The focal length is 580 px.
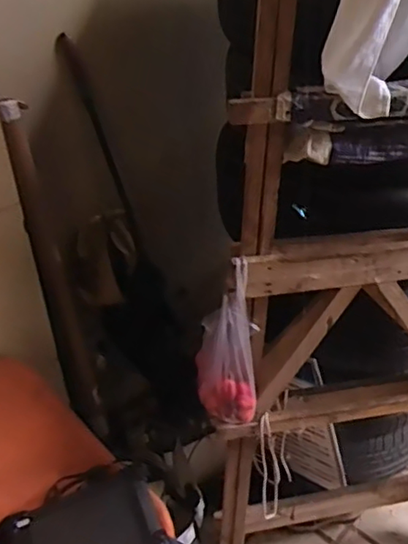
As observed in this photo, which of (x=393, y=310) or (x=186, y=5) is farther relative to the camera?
(x=186, y=5)

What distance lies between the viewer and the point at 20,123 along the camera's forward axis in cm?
124.6

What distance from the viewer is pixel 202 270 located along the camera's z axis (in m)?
1.754

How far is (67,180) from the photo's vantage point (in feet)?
4.674

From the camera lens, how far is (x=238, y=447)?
1425 mm

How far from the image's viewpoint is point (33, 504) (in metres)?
1.361

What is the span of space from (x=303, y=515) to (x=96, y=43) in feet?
4.282

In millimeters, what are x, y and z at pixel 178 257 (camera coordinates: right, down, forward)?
(-64, -42, 1705)

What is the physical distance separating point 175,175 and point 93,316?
44.5 centimetres

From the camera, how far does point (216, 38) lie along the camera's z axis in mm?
1536

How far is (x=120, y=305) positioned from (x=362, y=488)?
84.2 cm

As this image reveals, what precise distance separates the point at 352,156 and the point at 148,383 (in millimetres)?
999

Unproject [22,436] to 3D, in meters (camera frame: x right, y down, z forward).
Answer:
(-0.373, 0.345, 1.299)

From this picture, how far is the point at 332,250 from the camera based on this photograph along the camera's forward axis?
115.8cm

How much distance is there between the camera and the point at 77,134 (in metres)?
1.391

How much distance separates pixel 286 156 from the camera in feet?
3.508

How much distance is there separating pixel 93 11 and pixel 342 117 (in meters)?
0.632

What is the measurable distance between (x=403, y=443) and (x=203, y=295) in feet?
2.553

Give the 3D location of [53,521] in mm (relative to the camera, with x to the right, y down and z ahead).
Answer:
(-315, 537, 1319)
